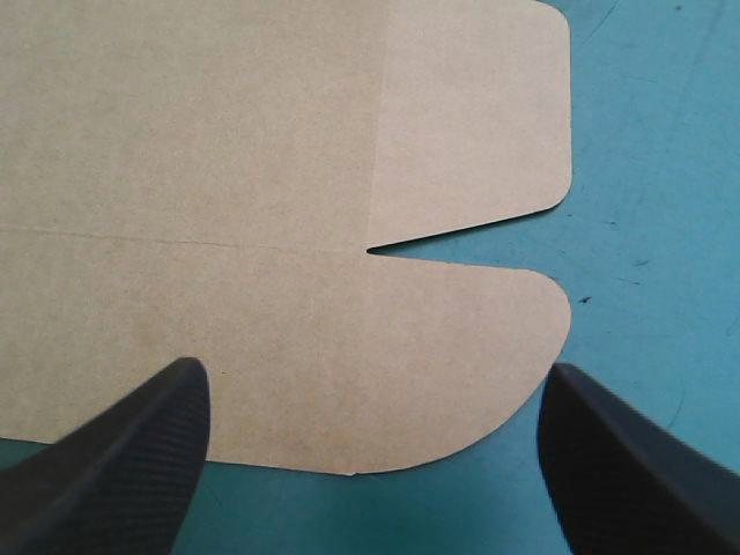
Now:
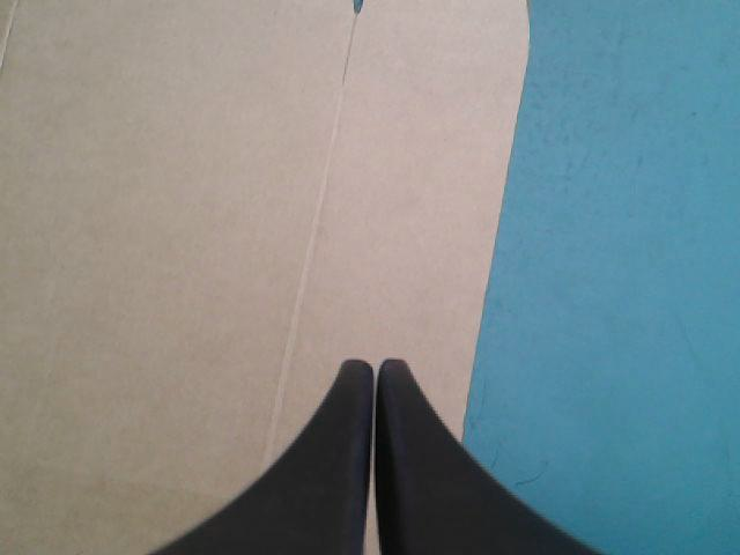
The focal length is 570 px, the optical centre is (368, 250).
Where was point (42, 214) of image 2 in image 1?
[299, 47]
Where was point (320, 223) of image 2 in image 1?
[567, 93]
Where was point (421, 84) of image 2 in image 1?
out of view
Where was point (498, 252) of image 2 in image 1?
out of view
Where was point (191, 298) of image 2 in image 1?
[424, 140]
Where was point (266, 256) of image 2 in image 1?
[506, 113]
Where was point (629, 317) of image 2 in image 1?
out of view
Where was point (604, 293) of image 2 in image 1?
out of view
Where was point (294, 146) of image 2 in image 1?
[548, 23]
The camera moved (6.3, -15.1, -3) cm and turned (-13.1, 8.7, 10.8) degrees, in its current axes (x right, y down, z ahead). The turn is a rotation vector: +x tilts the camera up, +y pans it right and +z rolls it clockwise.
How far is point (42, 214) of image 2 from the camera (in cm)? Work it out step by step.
Same point in image 1: (299, 47)
Lens distortion: small
Without the rotation = (299, 47) rotated by (13.1, -8.7, -10.8) degrees = (138, -98)
Parallax in y = -98 - 214 = -312 px
Pixels from centre = -98 - 250 = -348 px
Depth = (focal length · move down - pixels from centre · move ahead) / parallax = (570 · (-15.1) - (-348) · (-3)) / (-312) = (-8607 - 1044) / (-312) = -9651 / (-312) = 30.9 cm
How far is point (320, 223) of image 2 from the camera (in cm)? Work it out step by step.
Same point in image 1: (567, 93)
Lens distortion: small
Without the rotation = (567, 93) rotated by (13.1, -8.7, -10.8) degrees = (442, -80)
Parallax in y = -80 - 223 = -303 px
Pixels from centre = -80 - 250 = -330 px
Depth = (focal length · move down - pixels from centre · move ahead) / parallax = (570 · (-15.1) - (-330) · (-3)) / (-303) = (-8607 - 990) / (-303) = -9597 / (-303) = 31.7 cm
